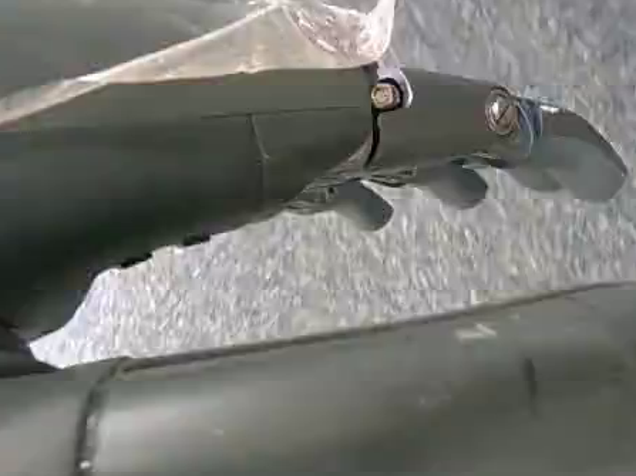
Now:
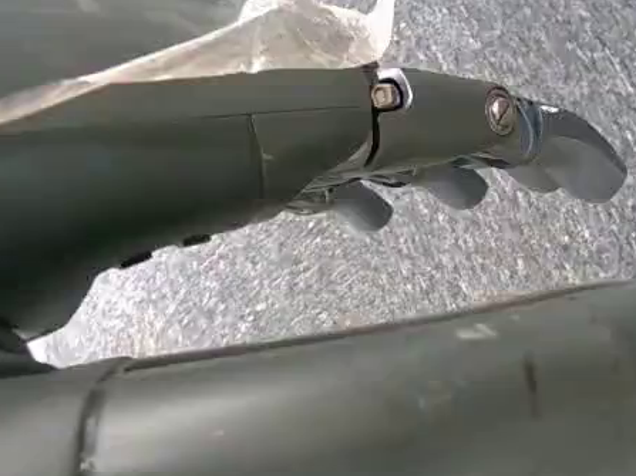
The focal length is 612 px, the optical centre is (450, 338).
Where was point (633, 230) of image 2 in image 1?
[576, 257]
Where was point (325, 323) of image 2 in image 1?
hidden
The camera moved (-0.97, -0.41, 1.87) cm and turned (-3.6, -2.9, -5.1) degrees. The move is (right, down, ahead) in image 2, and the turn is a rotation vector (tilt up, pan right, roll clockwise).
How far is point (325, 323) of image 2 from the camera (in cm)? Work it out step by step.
Same point in image 1: hidden, so can't triangulate
Depth by eye ≈ 86.6 cm
